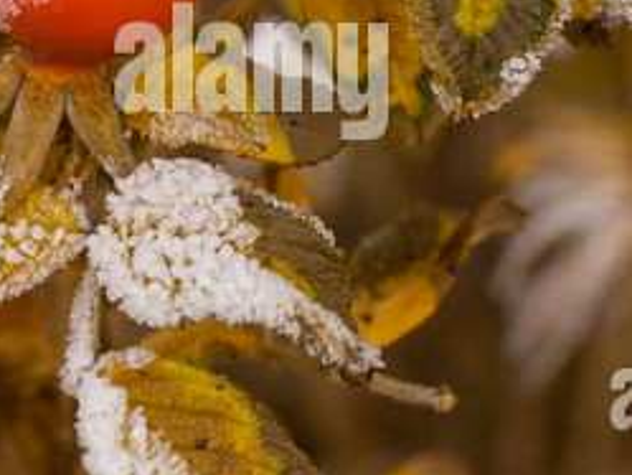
**Question:** distance from camera to the point at (348, 29)?
**Answer:** about 216 mm

**Question:** If I'm looking through this camera, how far away is the frost-covered stem at (82, 334)?
**Answer:** about 185 mm

**Question:** Assess if the point at (1, 369) is at a larger distance from the camera than the point at (82, 64).
**Answer:** yes

**Question:** What's the depth of the point at (295, 285) in this frame?
**Answer:** about 182 mm

